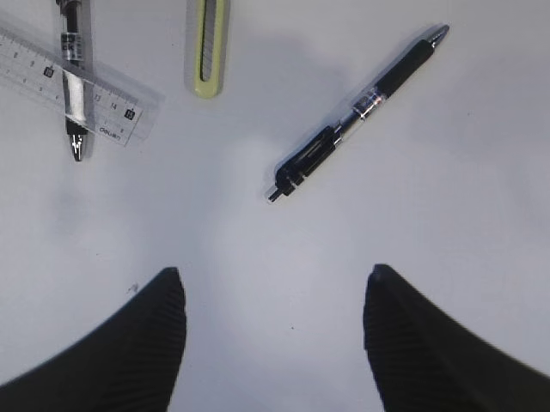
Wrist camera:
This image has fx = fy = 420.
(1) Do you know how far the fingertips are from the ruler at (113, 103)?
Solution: Roughly 0.173 m.
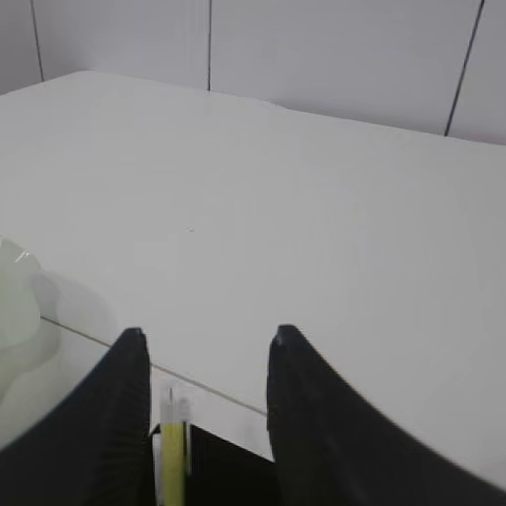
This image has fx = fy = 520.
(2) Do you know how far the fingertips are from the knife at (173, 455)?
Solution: Roughly 0.090 m.
